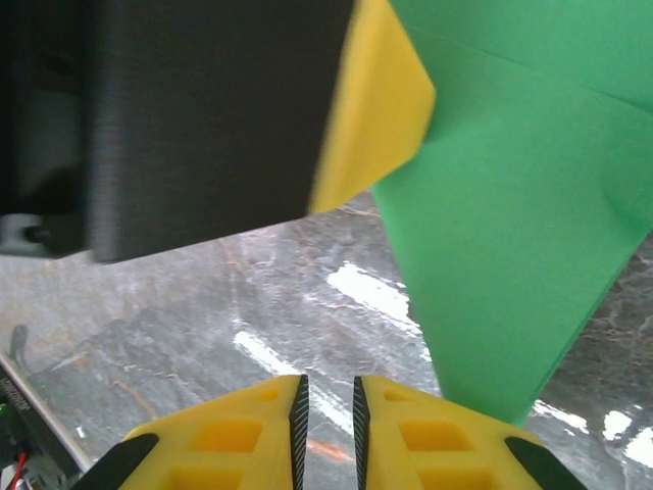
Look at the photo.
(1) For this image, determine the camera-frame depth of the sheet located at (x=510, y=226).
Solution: ~0.087 m.
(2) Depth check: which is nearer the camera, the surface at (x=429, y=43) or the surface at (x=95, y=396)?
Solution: The surface at (x=429, y=43).
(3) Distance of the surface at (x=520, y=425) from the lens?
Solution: ~0.096 m.
